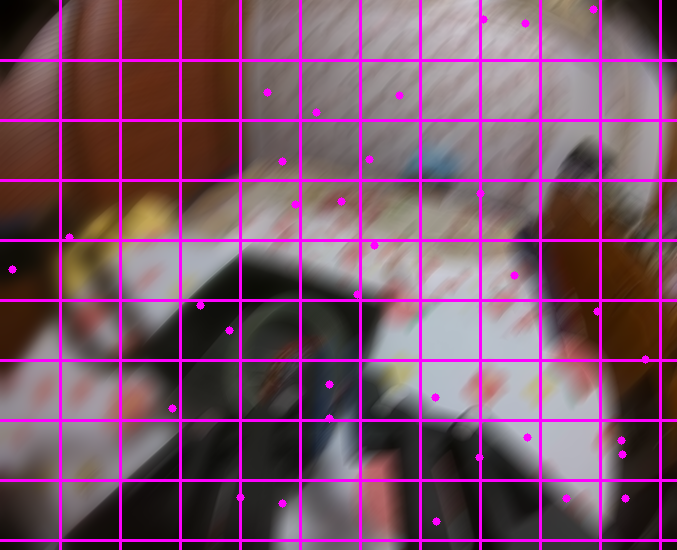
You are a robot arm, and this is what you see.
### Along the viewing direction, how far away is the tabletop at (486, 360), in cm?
approx. 20.2 cm

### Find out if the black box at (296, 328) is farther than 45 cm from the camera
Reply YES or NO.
NO

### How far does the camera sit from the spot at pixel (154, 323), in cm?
approx. 21.8 cm

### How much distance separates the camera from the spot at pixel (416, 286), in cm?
approx. 62.0 cm

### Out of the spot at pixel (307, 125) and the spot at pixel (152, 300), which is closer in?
the spot at pixel (152, 300)

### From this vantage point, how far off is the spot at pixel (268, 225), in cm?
approx. 81.3 cm

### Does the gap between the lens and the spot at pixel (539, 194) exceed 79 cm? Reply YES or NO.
YES

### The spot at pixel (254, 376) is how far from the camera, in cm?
approx. 17.8 cm

